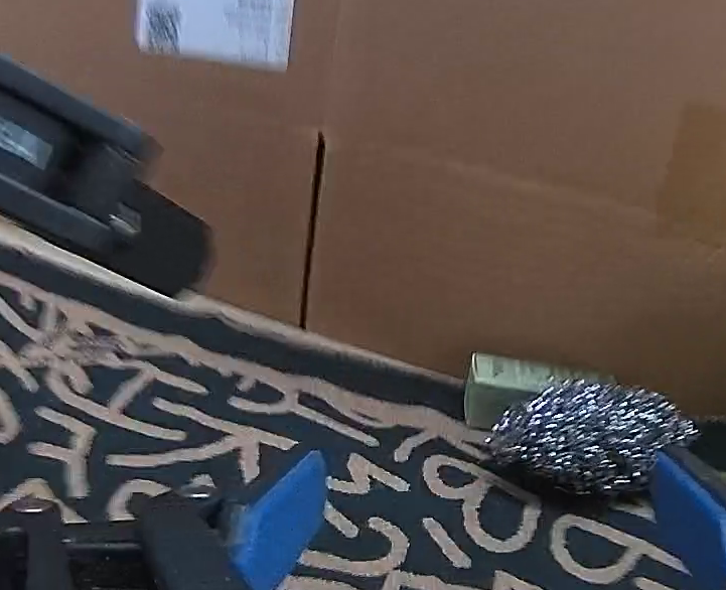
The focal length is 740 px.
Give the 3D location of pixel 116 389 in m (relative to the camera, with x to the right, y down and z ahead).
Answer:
(-0.097, 0.036, 0.281)

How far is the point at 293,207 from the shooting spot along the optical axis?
328 millimetres

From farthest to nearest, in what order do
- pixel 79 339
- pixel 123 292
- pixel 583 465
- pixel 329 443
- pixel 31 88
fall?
pixel 123 292 > pixel 79 339 > pixel 329 443 > pixel 583 465 > pixel 31 88

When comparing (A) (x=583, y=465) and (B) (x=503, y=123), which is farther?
(B) (x=503, y=123)

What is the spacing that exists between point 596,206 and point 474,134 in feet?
0.183

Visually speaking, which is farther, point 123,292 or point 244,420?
point 123,292

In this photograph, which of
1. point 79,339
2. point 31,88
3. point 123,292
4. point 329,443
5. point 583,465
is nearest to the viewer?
point 31,88

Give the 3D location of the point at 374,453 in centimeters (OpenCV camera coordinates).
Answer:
(0.3, 5.8, 27.0)

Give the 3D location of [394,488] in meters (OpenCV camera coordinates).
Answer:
(0.010, 0.067, 0.254)

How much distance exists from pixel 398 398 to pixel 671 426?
11.2 cm

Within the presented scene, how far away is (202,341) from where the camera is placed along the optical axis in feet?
1.063

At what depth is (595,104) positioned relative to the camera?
0.266m

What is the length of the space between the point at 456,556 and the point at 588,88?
0.175m

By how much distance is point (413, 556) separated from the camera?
22.7cm

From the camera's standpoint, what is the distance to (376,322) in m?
0.337

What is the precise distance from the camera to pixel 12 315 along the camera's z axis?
31.2cm

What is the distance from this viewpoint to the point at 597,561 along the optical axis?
230 mm

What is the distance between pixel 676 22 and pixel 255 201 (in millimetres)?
193

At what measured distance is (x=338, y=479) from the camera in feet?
0.838

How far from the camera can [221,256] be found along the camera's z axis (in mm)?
352

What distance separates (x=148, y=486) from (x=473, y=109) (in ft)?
0.601

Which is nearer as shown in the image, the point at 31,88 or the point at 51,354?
the point at 31,88
